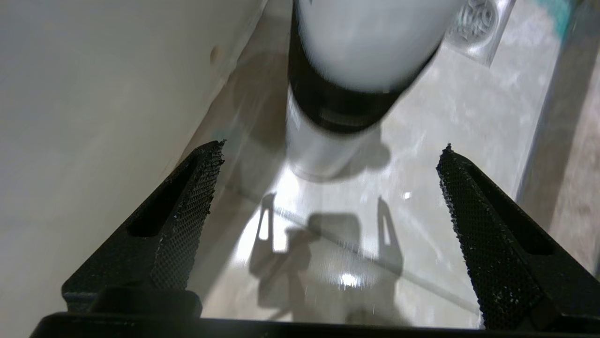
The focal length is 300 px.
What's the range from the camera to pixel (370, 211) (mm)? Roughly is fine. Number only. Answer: 281
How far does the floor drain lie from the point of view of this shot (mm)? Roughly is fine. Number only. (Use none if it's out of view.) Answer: 343
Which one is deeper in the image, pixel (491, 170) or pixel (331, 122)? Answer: pixel (491, 170)
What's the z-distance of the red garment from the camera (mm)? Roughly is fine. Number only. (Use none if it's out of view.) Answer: none
